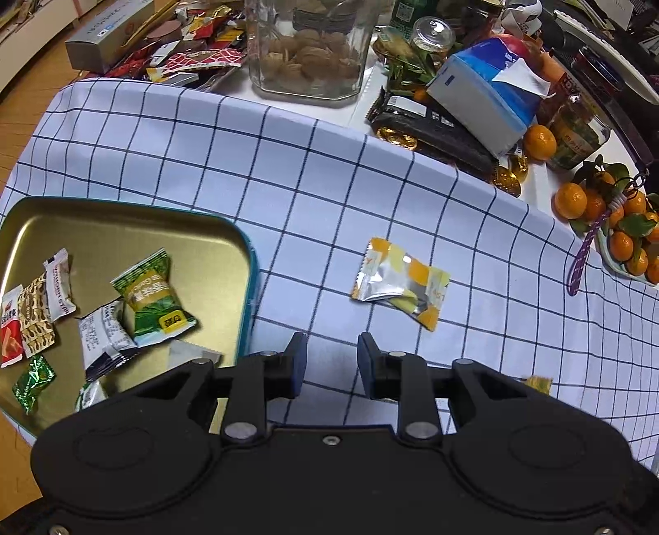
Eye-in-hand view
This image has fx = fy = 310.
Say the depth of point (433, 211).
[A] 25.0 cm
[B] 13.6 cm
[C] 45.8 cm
[A] 25.0 cm
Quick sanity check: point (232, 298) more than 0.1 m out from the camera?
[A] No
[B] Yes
[B] Yes
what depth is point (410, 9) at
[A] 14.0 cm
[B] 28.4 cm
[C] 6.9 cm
[B] 28.4 cm
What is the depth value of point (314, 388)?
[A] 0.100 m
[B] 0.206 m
[B] 0.206 m
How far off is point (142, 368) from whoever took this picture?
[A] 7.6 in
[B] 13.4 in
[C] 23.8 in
[A] 7.6 in
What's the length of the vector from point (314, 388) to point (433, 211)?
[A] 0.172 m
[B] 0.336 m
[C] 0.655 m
[A] 0.172 m
